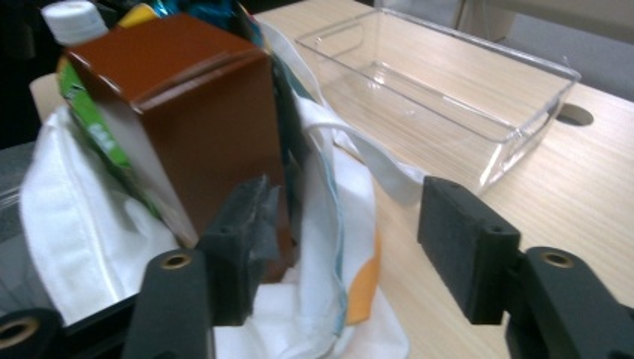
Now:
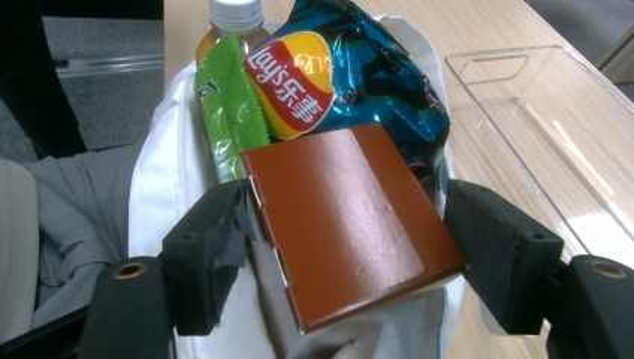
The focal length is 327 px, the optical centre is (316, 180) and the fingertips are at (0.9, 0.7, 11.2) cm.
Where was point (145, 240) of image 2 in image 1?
[48, 239]
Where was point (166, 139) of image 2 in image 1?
[49, 156]
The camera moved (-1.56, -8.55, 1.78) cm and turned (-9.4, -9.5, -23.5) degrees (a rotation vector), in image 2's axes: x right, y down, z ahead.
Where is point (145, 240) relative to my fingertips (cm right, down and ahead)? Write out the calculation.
Same point in image 1: (48, 239)
Lens distortion: small
Without the rotation = (48, 239) rotated by (9.4, 9.5, 23.5) degrees = (135, 93)
Shift in y = 93 - 240 = -147 px
Pixels from centre = 93 - 180 = -87 px
Depth = (focal length · move down - pixels from centre · move ahead) / shift = (327 · (-8.55) - (-87) · 1.78) / (-147) = (-2795.85 - (-154.86)) / (-147) = -2640.99 / (-147) = 18.0 cm
Right of the camera = (x - centre x) · depth / focal length = (145 - 316) · 18.0 / 327 = -9.4 cm
Down from the camera = (y - centre y) · depth / focal length = (240 - 180) · 18.0 / 327 = 3.3 cm
Offset = (right, down, depth) - fingertips = (-9.4, 3.3, 18.0) - (0.9, 0.7, 11.2) = (-10.3, 2.6, 6.8) cm
Between the fingers? no
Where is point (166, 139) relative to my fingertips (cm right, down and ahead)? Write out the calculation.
Same point in image 1: (49, 156)
Lens distortion: small
Without the rotation = (49, 156) rotated by (9.4, 9.5, 23.5) degrees = (157, 19)
Shift in y = 19 - 139 = -120 px
Pixels from centre = 19 - 180 = -161 px
Depth = (focal length · move down - pixels from centre · move ahead) / shift = (327 · (-8.55) - (-161) · 1.78) / (-120) = (-2795.85 - (-286.58)) / (-120) = -2509.27 / (-120) = 20.9 cm
Right of the camera = (x - centre x) · depth / focal length = (166 - 316) · 20.9 / 327 = -9.6 cm
Down from the camera = (y - centre y) · depth / focal length = (139 - 180) · 20.9 / 327 = -2.6 cm
Offset = (right, down, depth) - fingertips = (-9.6, -2.6, 20.9) - (0.9, 0.7, 11.2) = (-10.5, -3.3, 9.7) cm
Between the fingers? no
